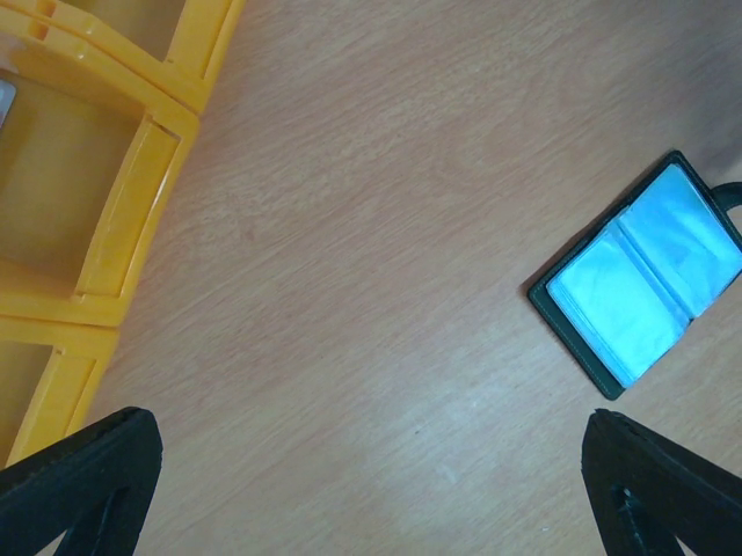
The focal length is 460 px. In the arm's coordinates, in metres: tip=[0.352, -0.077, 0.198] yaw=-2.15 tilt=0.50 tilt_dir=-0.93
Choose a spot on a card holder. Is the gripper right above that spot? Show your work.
Card holder: at (661, 257)
Spot straight below the gripper: (315, 333)
Error right in the image ≈ 0.241 m
Error up in the image ≈ 0.052 m
Image right, in the arm's axes = (cos(yaw), sin(yaw)) = (cos(-2.15), sin(-2.15)) = (-0.547, -0.837)
Image up, in the arm's axes = (-sin(yaw), cos(yaw)) = (0.837, -0.547)
Move = error right × image right + error up × image up = 0.241 × (-0.547, -0.837) + 0.052 × (0.837, -0.547) = (-0.088, -0.230) m
New position = tip + move = (0.352, -0.077) + (-0.088, -0.230) = (0.264, -0.307) m
Length of the move = √((-0.088)² + (-0.230)²) = 0.246 m
Lined up (within 0.02 m)? 0.246 ≥ 0.02, so no
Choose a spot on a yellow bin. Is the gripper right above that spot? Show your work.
Yellow bin: at (96, 144)
Spot straight below the gripper: (315, 333)
Error right in the image ≈ -0.126 m
Error up in the image ≈ 0.108 m
Image right, in the arm's axes = (cos(yaw), sin(yaw)) = (cos(-2.15), sin(-2.15)) = (-0.547, -0.837)
Image up, in the arm's axes = (-sin(yaw), cos(yaw)) = (0.837, -0.547)
Move = error right × image right + error up × image up = -0.126 × (-0.547, -0.837) + 0.108 × (0.837, -0.547) = (0.159, 0.046) m
New position = tip + move = (0.352, -0.077) + (0.159, 0.046) = (0.511, -0.031) m
Length of the move = √(0.159² + 0.046²) = 0.166 m
Lined up (within 0.02 m)? 0.166 ≥ 0.02, so no
